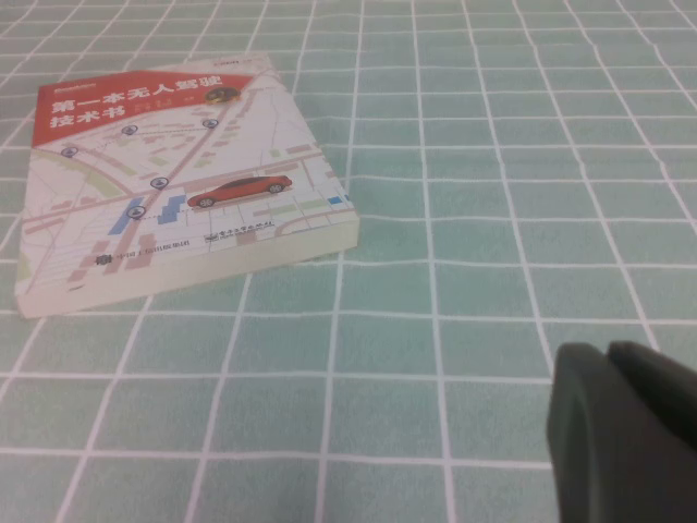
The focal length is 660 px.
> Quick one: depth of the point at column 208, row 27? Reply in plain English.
That's 62.3 cm.
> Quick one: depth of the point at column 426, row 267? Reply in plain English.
That's 34.4 cm.
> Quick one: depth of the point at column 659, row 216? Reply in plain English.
That's 36.9 cm.
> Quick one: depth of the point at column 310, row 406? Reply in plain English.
That's 27.9 cm.
